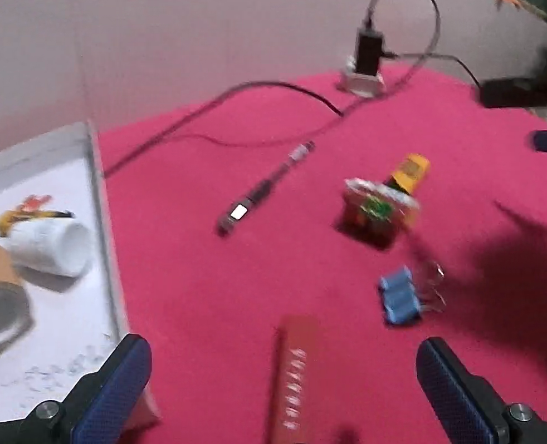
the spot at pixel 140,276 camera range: 21.0 cm
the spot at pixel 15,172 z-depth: 28.9 cm
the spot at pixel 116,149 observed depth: 34.6 cm
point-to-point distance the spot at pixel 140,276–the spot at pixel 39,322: 7.5 cm
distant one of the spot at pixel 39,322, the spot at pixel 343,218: the spot at pixel 343,218
